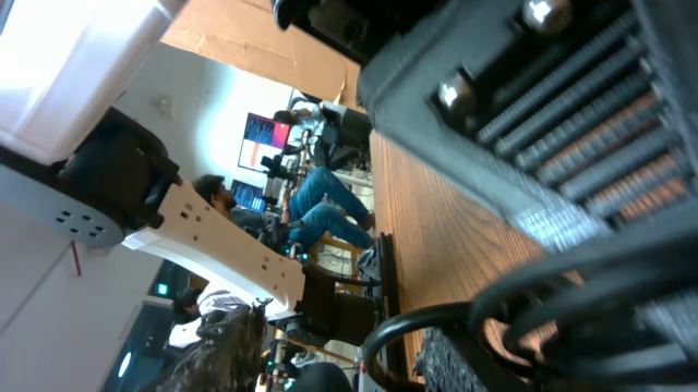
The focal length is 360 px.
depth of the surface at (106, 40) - 17.6 centimetres
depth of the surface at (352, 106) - 89.9 centimetres
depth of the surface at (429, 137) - 7.7 centimetres
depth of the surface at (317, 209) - 201.9 centimetres
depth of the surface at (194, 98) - 417.1 centimetres
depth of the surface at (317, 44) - 80.5 centimetres
